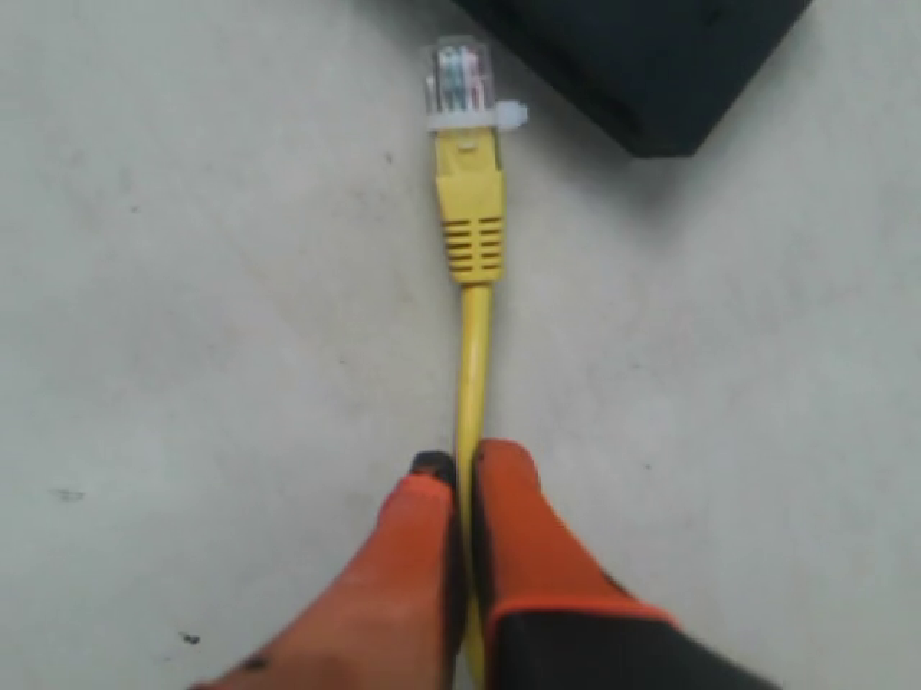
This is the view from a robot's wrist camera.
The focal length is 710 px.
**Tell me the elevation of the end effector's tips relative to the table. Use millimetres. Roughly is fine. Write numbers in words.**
twenty-eight millimetres

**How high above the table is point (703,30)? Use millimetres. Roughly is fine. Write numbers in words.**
twenty-four millimetres

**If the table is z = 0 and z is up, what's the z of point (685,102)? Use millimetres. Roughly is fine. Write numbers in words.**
twenty-four millimetres

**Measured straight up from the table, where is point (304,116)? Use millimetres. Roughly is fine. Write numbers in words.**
zero millimetres

